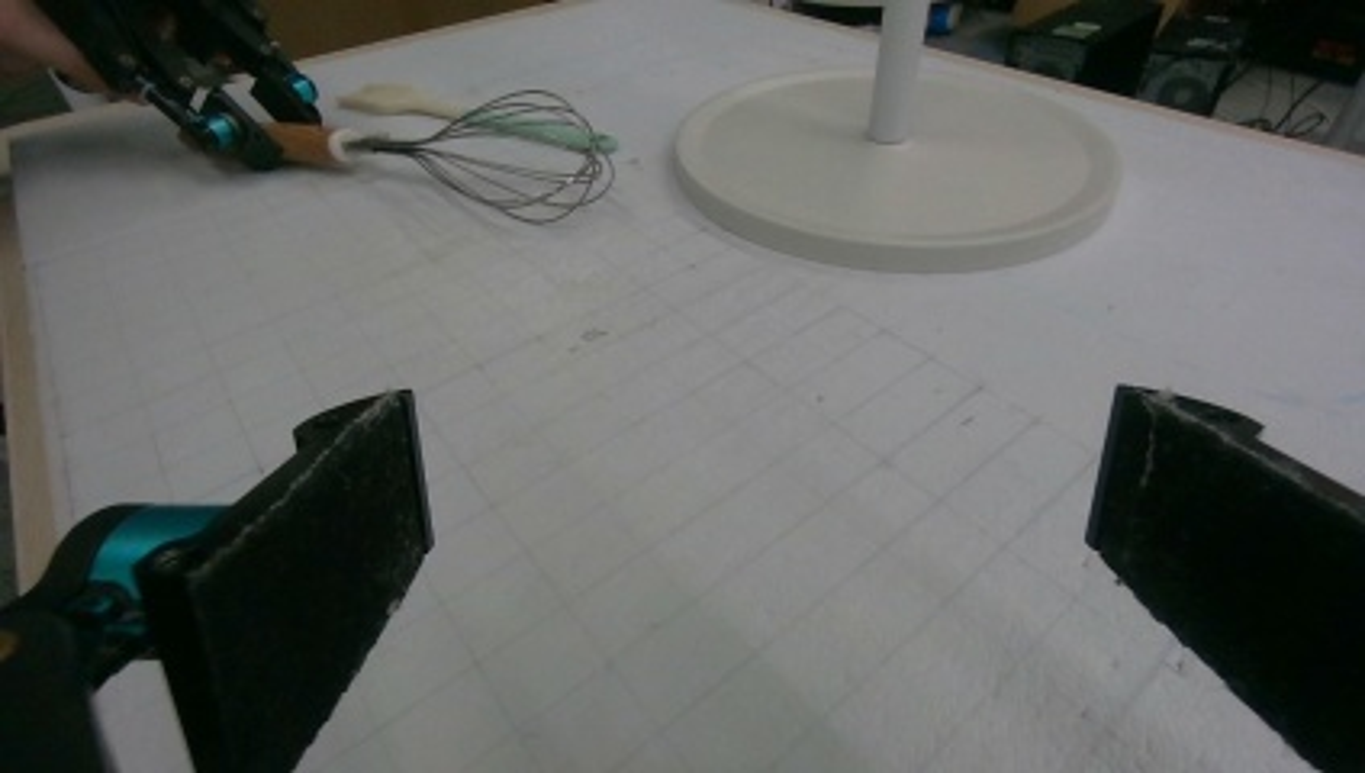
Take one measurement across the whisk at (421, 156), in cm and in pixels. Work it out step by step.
Physical size ~ 17.1 cm
Edges: (284, 156), (606, 156)
Size in pixels = 606 - 284 = 322 px
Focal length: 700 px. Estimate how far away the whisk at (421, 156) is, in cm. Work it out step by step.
Depth = focal length * physical size / size in pixels = 700 * 17.1 / 322 = 37.2 cm
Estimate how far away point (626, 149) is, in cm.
37.3
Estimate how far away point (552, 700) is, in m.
0.153
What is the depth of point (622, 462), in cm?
20.5
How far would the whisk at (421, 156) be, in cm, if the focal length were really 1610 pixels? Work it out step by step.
Depth = focal length * physical size / size in pixels = 1610 * 17.1 / 322 = 85.5 cm
